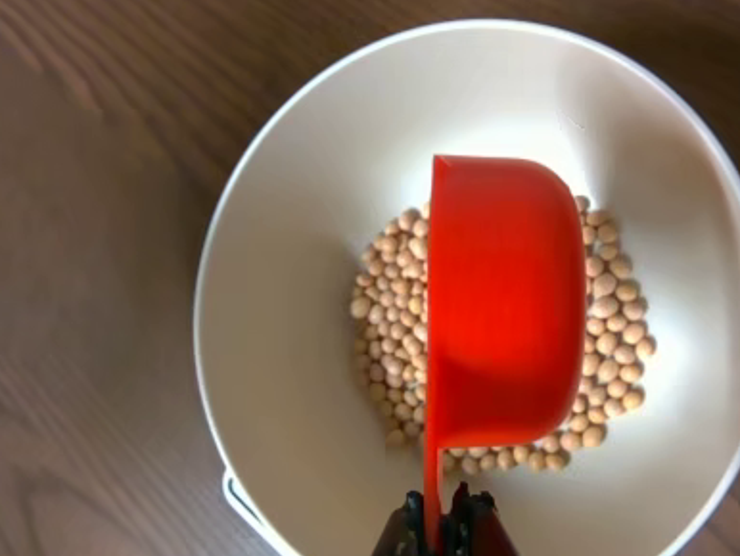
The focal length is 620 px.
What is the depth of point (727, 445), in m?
0.150
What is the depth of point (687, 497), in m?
0.157
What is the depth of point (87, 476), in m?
0.361
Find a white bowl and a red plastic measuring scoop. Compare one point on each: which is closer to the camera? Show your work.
White bowl: at (493, 89), depth ~ 18.8 cm
Red plastic measuring scoop: at (505, 246), depth ~ 9.7 cm
Compare the depths: 9.7 < 18.8
Closer: red plastic measuring scoop
